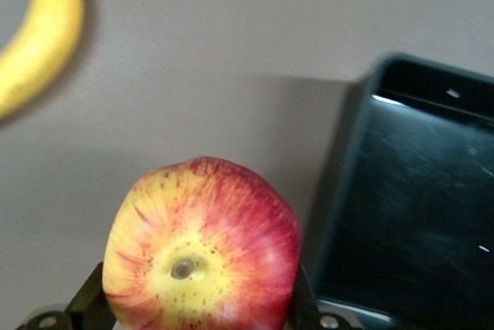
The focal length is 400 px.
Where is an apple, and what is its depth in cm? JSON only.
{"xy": [201, 275], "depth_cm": 12.4}
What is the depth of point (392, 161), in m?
0.34
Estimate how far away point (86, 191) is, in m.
0.36
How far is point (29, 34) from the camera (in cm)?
31.7
